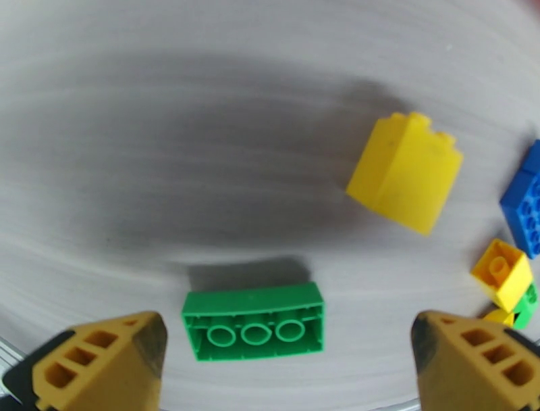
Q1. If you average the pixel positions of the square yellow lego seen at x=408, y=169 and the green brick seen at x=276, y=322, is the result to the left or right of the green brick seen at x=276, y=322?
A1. right

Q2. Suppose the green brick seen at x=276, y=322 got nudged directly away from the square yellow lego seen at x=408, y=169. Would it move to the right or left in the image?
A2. left

